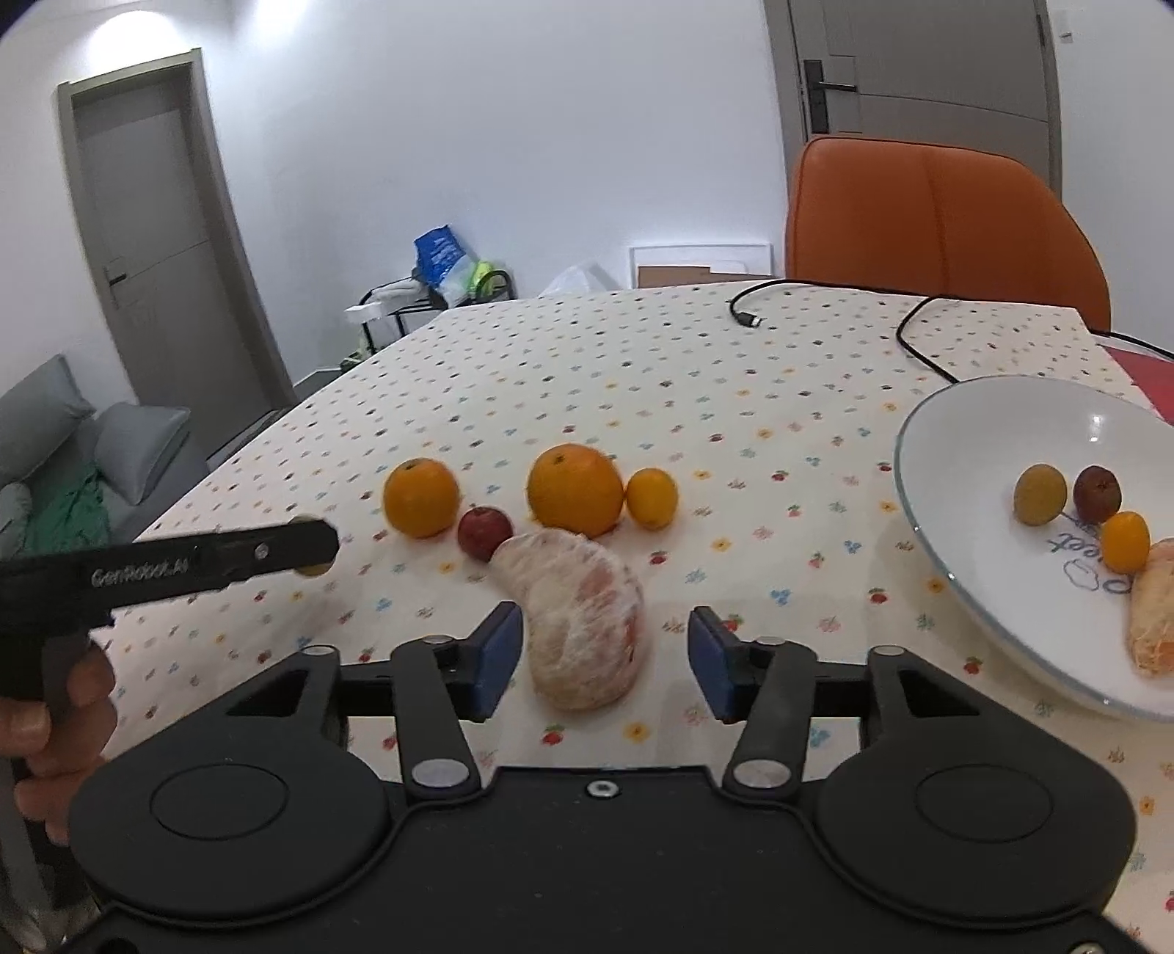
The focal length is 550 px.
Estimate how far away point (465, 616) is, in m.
0.214
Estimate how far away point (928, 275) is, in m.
0.549
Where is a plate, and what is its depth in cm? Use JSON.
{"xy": [947, 470], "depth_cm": 20.2}
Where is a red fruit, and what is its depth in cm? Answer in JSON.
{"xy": [485, 533], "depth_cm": 23.1}
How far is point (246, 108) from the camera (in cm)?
179.1
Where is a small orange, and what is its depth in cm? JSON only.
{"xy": [651, 497], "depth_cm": 23.1}
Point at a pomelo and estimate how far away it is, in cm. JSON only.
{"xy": [580, 617], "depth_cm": 16.6}
